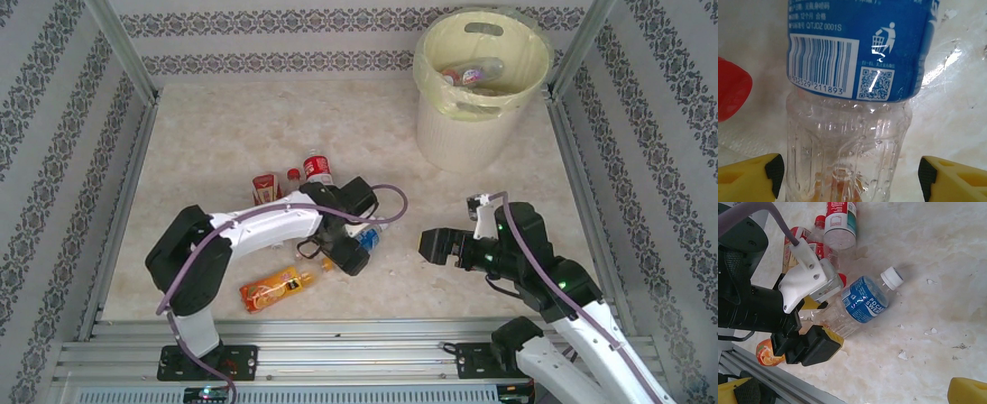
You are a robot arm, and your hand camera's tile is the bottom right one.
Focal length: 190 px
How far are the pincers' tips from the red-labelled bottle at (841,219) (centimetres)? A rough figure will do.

34 centimetres

